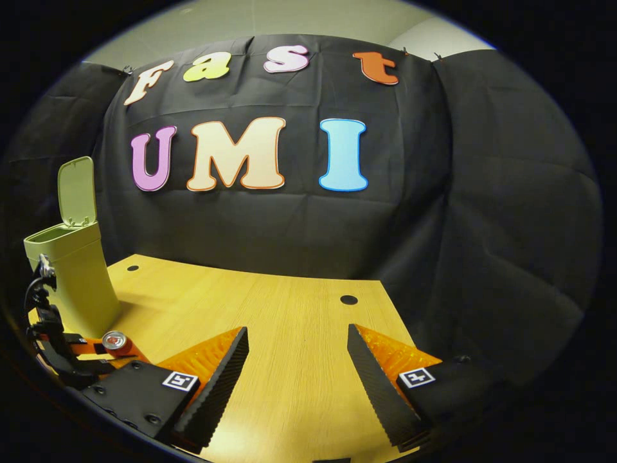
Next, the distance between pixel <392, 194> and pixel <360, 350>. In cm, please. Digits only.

67.8

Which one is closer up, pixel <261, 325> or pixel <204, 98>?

pixel <261, 325>

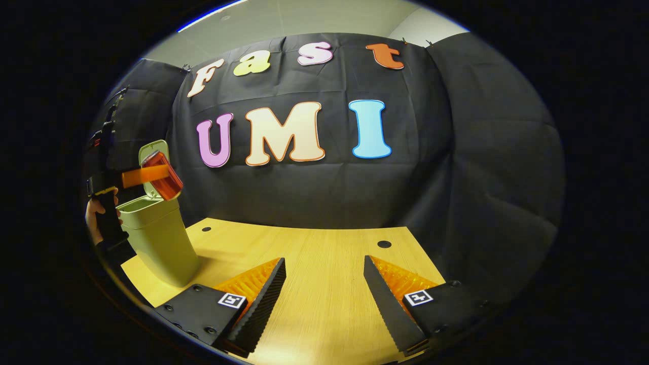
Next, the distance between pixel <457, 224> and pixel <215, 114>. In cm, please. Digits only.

147.4

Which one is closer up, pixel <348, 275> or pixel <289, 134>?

pixel <348, 275>

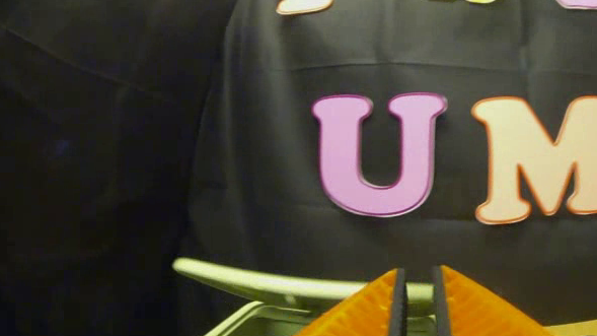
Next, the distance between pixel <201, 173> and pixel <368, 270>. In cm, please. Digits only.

50.0

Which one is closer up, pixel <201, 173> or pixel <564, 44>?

pixel <564, 44>

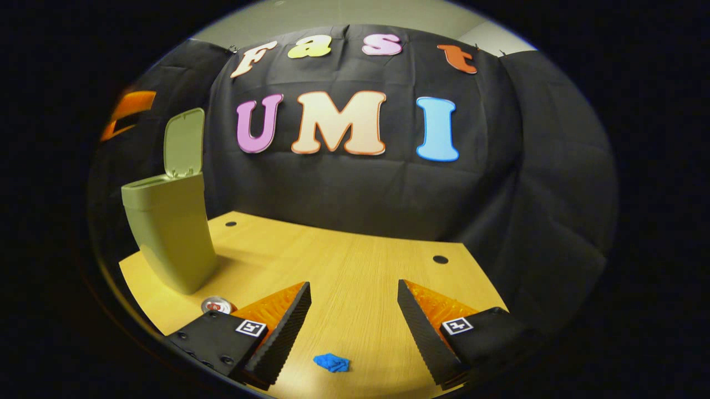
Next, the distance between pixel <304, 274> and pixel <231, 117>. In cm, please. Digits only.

91.3

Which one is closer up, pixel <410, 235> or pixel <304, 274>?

pixel <304, 274>

